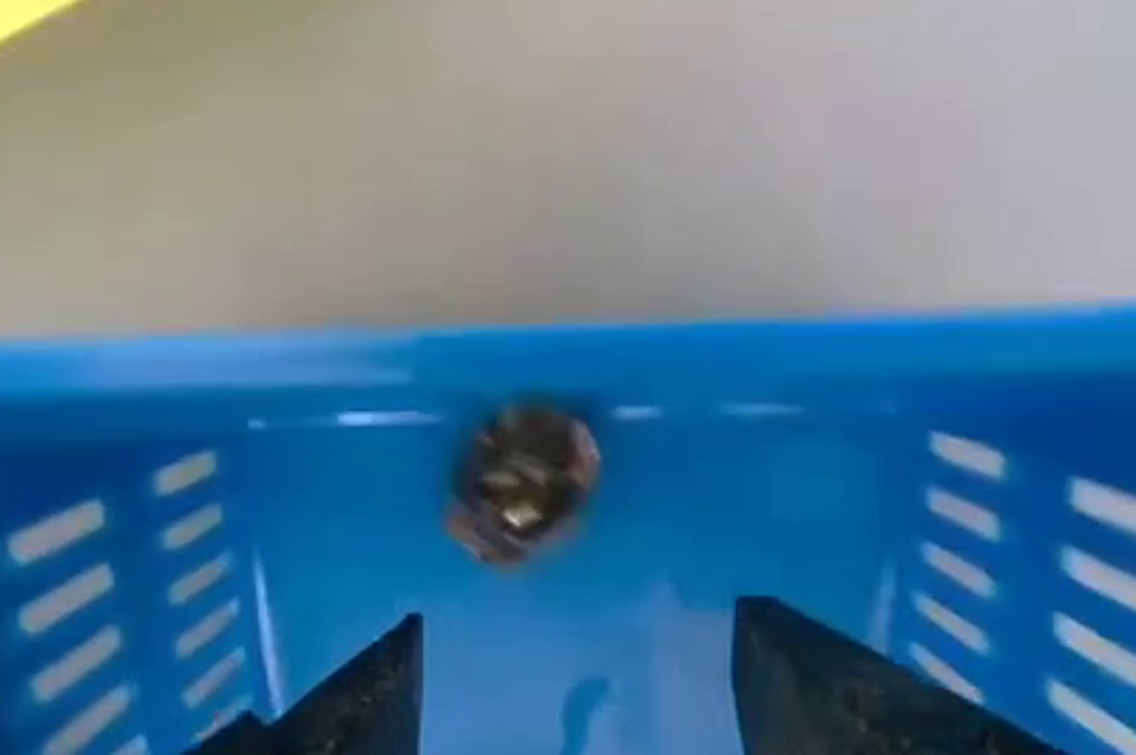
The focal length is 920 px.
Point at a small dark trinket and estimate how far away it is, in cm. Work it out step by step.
Position in the image: (529, 469)
Edges: (460, 538), (579, 420)
Apparent size = √((579 − 460)² + (538 − 420)²) = 168 px
True size ≈ 2.1 cm
Distance from the camera = focal length × true size / apparent size = 920 × 2.1 / 168 = 11.5 cm
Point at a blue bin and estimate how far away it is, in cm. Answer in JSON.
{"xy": [1046, 498], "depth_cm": 9.1}
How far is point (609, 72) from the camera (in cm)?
11.4
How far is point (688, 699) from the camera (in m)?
0.129
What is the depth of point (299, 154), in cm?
12.0
